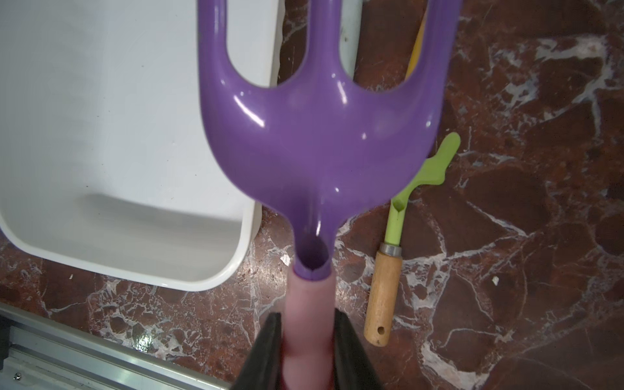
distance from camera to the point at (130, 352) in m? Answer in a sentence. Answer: The camera's distance to the point at (130, 352) comes out to 0.270 meters.
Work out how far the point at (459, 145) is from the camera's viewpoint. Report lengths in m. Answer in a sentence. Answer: Looking through the camera, the point at (459, 145) is about 0.202 meters away.
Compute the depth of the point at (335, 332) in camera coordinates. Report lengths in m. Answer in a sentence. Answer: The point at (335, 332) appears at a camera distance of 0.080 meters.
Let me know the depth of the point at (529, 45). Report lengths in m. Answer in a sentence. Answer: Measured from the camera, the point at (529, 45) is 0.189 meters away.
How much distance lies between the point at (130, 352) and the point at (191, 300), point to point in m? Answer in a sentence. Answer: Measured point to point, the point at (130, 352) and the point at (191, 300) are 0.109 meters apart.
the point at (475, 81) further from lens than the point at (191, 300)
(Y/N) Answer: N
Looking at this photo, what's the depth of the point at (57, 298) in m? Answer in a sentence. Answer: The point at (57, 298) sits 0.283 meters from the camera.
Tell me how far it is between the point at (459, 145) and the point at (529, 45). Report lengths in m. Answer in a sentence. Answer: From the point at (459, 145) to the point at (529, 45) it is 0.094 meters.
